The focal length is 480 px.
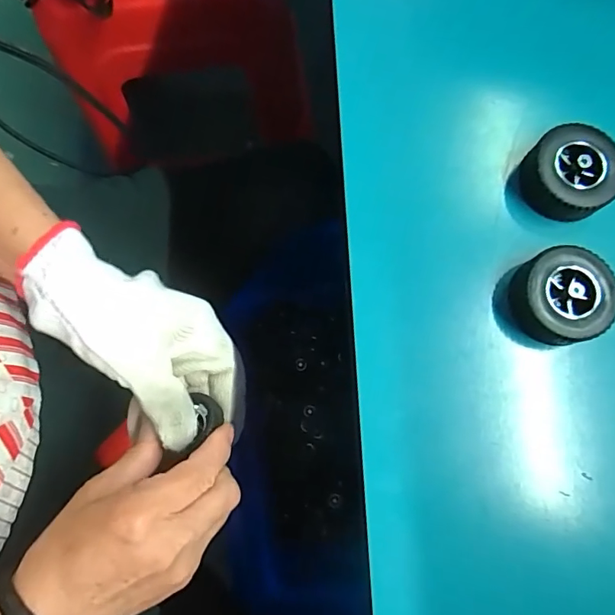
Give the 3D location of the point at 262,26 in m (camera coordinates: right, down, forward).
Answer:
(-0.052, -0.320, 0.552)

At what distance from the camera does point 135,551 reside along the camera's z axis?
0.219 m

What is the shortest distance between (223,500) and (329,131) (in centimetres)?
47.4

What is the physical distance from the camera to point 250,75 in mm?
603

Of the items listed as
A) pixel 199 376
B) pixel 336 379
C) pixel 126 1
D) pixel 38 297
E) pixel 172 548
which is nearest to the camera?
pixel 172 548

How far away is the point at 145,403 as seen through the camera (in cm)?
26.6

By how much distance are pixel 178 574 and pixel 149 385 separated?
96 mm

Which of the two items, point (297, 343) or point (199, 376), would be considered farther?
point (297, 343)

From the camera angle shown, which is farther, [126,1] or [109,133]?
[109,133]

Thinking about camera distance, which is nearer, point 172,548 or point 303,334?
point 172,548

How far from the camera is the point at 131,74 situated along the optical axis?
58.7 cm

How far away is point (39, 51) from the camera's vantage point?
57.4 centimetres

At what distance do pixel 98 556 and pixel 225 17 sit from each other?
1.823ft

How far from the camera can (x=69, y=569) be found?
0.220 metres

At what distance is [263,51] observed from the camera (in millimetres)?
577

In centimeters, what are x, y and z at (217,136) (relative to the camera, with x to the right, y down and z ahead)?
(-11.8, -22.3, 63.5)

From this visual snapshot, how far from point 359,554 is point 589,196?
754 mm

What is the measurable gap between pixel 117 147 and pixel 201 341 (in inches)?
18.39

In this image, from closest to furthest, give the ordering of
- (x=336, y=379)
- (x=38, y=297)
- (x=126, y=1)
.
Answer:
(x=38, y=297), (x=126, y=1), (x=336, y=379)

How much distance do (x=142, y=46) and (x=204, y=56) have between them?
7.5cm

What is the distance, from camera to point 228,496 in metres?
0.255

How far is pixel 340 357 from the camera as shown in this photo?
884 mm

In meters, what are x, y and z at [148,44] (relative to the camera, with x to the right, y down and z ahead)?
(-0.180, -0.298, 0.550)
